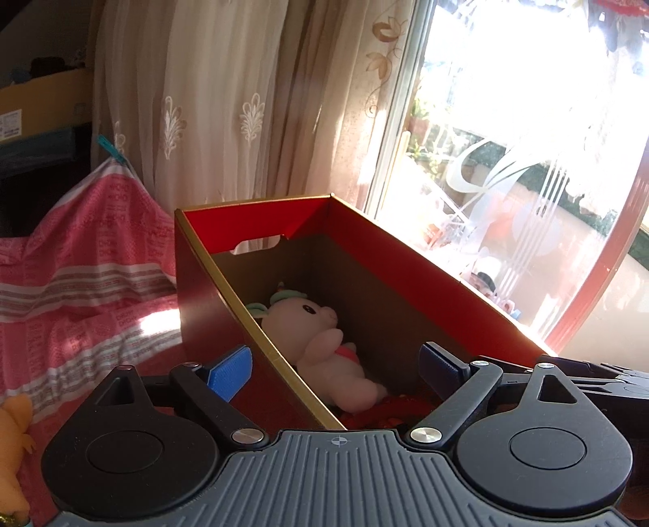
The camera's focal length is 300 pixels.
How far into the scene is the pale plush animal at pixel (319, 340), counting from the camera?
A) 94 mm B) 194 mm C) 401 mm D) 46 mm
Answer: C
The spot at pixel (471, 296) further away than the red-lined cardboard box at pixel (406, 259)?
A) Yes B) No
Answer: B
How much distance lies between the red-lined cardboard box at pixel (406, 259) and the red toy at pixel (390, 405), point to point?
A) 138 mm B) 203 mm
Answer: B
Which is nearer to the camera, would you say: the spot at pixel (491, 136) or the spot at pixel (432, 309)?
A) the spot at pixel (432, 309) B) the spot at pixel (491, 136)
Answer: A
How far is the pink striped cloth at pixel (82, 262) from where the picture was taken?
A) 723 mm B) 1253 mm C) 2171 mm D) 417 mm
Answer: D
